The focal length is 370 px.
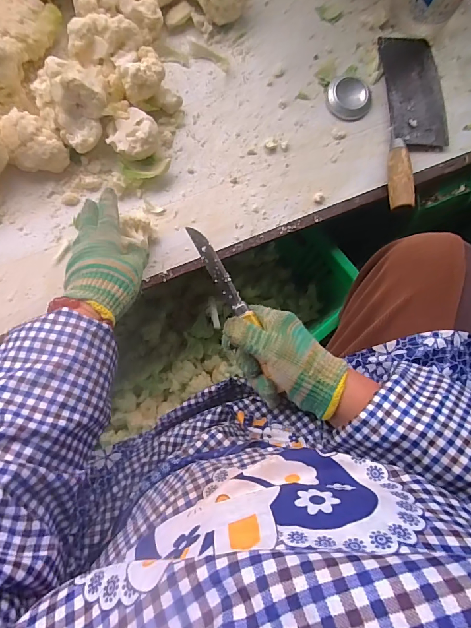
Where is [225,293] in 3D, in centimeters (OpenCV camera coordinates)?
(-1.0, -2.0, 37.7)

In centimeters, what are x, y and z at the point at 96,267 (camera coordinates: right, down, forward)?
(-13.6, -4.6, 36.8)

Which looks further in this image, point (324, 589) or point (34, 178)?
point (34, 178)

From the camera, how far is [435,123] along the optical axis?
1.746 ft

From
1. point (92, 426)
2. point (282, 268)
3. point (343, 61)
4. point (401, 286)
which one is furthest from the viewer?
point (282, 268)

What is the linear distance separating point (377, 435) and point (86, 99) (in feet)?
1.576

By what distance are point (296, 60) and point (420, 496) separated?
0.575 m

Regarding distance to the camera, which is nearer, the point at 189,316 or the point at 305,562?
the point at 305,562

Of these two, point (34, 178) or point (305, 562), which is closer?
point (305, 562)

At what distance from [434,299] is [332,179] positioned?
0.233 metres

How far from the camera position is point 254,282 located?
2.310 ft

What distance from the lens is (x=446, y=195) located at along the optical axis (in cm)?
56.2

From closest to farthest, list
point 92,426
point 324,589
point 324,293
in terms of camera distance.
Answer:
point 324,589, point 92,426, point 324,293

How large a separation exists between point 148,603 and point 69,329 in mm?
220

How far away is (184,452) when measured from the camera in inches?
13.83

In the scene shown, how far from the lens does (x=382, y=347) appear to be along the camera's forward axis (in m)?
0.393

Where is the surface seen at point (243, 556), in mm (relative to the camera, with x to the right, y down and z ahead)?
(3, 97, 150)

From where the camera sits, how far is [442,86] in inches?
21.49

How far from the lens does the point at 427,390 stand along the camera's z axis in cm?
31.0

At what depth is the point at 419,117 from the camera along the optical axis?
1.745 feet

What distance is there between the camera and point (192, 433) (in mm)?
391

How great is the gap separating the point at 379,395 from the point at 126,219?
34.3 centimetres

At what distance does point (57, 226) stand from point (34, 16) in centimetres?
27.4
